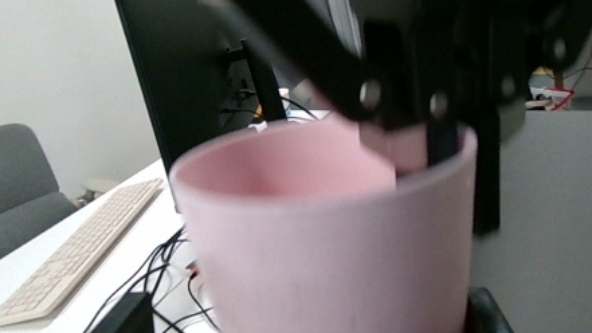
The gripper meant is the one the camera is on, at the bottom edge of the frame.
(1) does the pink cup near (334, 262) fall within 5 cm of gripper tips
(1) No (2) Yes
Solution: (1)
